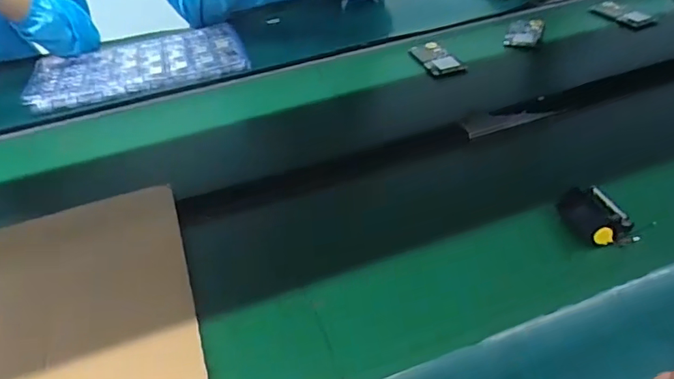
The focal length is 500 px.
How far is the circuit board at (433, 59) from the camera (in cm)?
94.6
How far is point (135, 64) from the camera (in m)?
0.972
